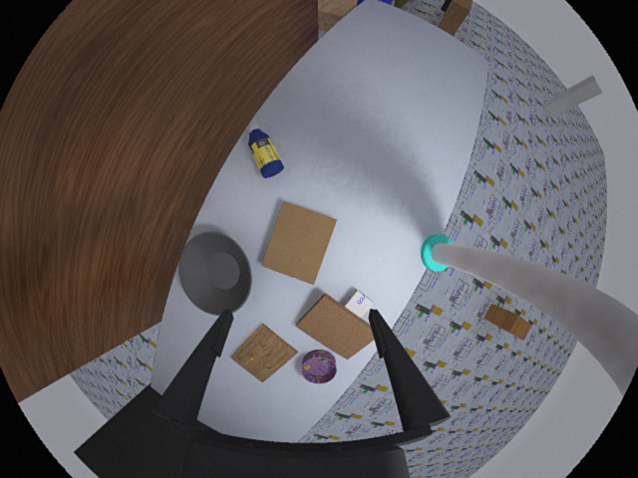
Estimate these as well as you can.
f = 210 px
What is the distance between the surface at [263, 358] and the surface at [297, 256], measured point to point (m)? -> 0.286 m
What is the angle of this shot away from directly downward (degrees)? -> 1 deg
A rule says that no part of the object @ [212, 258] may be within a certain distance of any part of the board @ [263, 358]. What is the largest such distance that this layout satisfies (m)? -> 0.082 m
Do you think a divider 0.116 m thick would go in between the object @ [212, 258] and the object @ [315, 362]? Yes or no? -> yes
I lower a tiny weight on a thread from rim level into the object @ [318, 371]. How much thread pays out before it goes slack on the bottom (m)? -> 0.035 m
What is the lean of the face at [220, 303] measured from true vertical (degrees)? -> 40 deg
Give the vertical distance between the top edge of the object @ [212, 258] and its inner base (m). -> 0.055 m
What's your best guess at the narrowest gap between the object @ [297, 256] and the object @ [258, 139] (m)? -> 0.070 m
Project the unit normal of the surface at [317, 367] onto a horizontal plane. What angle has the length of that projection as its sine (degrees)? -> 0 deg
